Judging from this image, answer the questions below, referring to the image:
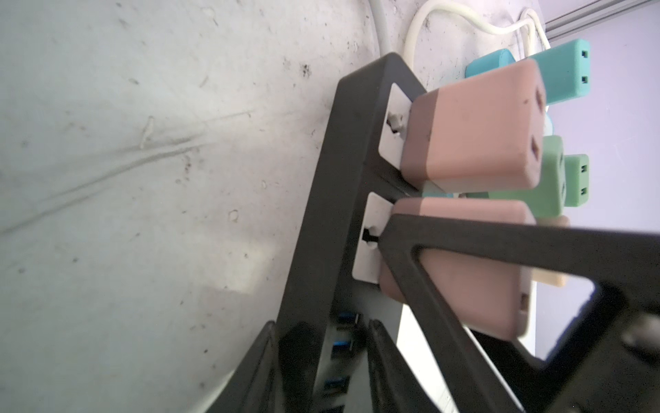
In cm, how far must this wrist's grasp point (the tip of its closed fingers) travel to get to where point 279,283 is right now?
2.8

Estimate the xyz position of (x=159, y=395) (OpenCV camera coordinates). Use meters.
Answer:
(-0.055, 0.060, 0.077)

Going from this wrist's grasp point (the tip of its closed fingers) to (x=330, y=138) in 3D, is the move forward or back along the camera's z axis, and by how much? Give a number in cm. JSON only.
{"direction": "forward", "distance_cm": 2.1}

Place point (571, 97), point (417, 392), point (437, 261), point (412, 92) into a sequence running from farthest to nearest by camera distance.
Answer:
point (571, 97), point (412, 92), point (437, 261), point (417, 392)

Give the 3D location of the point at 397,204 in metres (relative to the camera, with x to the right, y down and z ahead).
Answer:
(0.032, 0.001, 0.101)

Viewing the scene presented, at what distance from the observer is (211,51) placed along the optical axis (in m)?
0.09

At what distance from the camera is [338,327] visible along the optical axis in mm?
88

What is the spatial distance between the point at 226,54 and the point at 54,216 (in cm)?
7.2

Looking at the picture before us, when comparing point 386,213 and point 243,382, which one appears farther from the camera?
point 386,213

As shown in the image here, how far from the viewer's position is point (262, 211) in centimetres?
9.9

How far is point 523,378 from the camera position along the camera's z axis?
86 mm

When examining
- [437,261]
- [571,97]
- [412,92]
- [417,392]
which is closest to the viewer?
[417,392]

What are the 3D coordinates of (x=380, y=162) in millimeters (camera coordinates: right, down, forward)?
(24, -16, 100)

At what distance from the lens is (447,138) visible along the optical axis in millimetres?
94

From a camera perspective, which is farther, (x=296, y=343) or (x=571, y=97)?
(x=571, y=97)

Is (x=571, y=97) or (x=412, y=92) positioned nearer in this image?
(x=412, y=92)

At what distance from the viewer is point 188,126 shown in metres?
0.08

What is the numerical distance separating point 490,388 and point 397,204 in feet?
0.20

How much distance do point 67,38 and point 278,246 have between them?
0.09 meters

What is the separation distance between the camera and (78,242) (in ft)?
0.21

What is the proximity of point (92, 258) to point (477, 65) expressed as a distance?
11.86 inches

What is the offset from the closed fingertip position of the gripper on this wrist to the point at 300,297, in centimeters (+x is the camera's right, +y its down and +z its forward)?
(-0.9, -1.4, 0.3)

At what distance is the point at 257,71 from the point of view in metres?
0.10

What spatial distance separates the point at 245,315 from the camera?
96mm

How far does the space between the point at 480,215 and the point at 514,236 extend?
0.060ft

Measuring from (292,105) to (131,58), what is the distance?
5.8 centimetres

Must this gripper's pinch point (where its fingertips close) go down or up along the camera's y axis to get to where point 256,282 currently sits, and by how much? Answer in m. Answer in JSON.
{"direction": "up", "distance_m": 0.020}
